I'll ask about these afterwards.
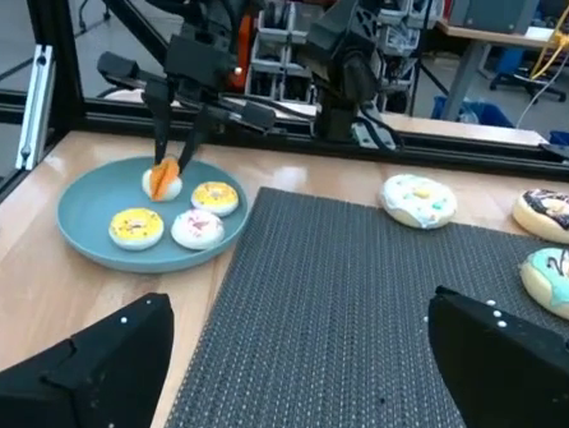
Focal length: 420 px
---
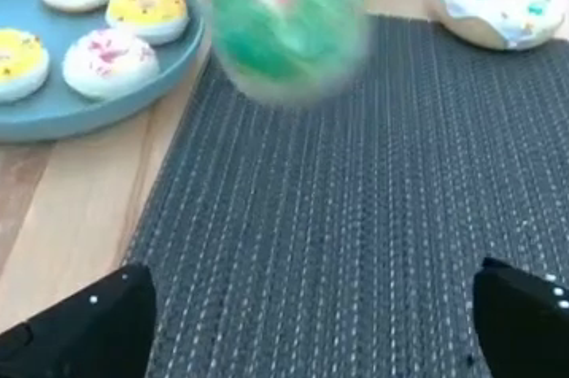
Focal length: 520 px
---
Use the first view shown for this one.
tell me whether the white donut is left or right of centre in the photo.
Right.

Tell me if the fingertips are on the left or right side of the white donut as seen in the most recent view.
Left.

